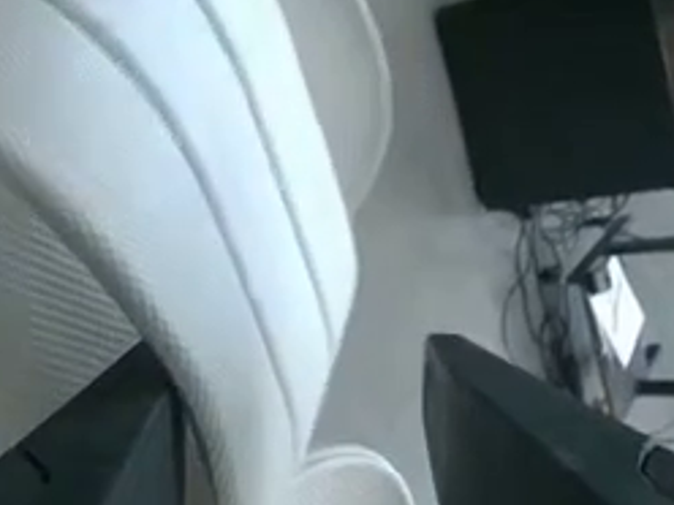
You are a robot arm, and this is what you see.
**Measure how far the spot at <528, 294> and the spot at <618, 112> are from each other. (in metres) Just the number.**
0.72

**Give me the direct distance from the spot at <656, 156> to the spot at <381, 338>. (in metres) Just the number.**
0.82

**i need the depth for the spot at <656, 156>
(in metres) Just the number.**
2.26

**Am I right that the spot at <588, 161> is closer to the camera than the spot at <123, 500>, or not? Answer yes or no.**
no

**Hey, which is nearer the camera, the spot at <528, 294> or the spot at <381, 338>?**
spot at <381, 338>

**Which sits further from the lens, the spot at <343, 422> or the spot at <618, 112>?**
spot at <618, 112>

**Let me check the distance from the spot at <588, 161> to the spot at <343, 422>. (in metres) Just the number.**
0.95

